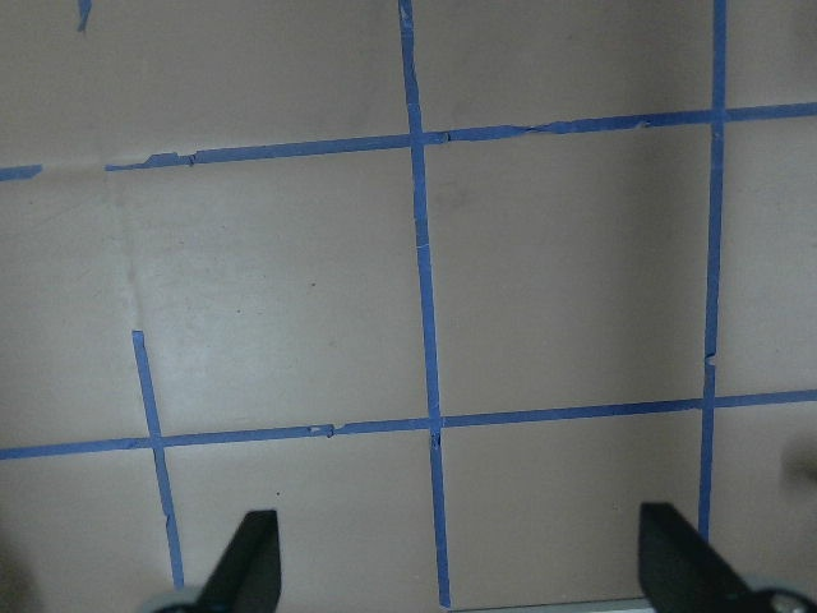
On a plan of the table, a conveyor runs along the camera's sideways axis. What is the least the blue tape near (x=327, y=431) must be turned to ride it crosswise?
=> 84°.
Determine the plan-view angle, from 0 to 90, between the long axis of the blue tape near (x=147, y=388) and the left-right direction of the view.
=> 86°.
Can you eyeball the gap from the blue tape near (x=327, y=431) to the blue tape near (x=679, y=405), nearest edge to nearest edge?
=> 1.1 cm.
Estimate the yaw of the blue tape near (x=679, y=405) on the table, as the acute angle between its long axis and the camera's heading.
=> 83°.
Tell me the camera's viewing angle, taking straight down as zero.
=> 12°.
